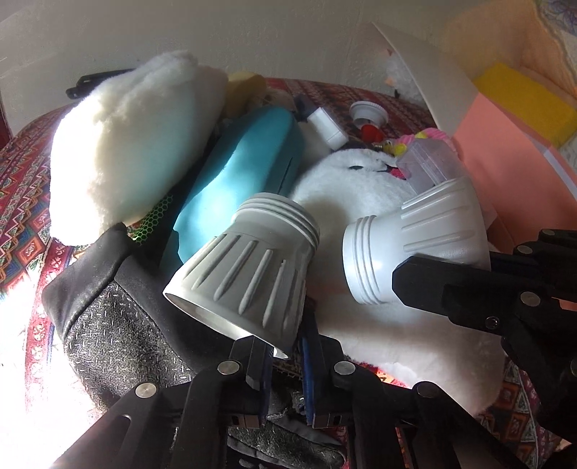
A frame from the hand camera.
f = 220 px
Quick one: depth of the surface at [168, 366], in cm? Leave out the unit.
11.0
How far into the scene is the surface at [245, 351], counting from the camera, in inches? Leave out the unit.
3.1
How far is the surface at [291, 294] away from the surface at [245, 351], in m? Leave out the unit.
0.031
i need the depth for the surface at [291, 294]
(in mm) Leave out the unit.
95
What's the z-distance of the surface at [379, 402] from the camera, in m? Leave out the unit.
0.050
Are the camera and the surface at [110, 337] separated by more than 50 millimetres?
yes
